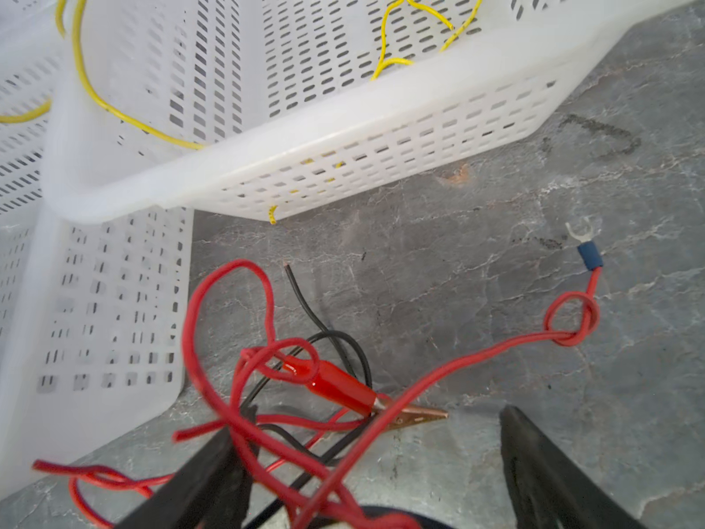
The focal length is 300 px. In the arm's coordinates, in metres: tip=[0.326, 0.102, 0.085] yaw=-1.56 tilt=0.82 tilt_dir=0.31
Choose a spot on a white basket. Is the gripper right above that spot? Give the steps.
White basket: pixel (70, 298)
Going straight down, the gripper lands at: (415, 396)
Gap right in the image: about -0.135 m
Gap up in the image: about 0.042 m
Image right, in the arm's axes = (cos(yaw), sin(yaw)) = (cos(-1.56), sin(-1.56)) = (0.011, -1.000)
Image up, in the arm's axes = (-sin(yaw), cos(yaw)) = (1.000, 0.011)
Move = gap right * image right + gap up * image up = -0.135 * (0.011, -1.000) + 0.042 * (1.000, 0.011) = (0.041, 0.135) m
Target = tip + move = (0.326, 0.102) + (0.041, 0.135) = (0.367, 0.237) m
Length of the move = sqrt(0.041^2 + 0.135^2) = 0.141 m
Lined up (within 0.02 m)? 0.141 >= 0.02, so no
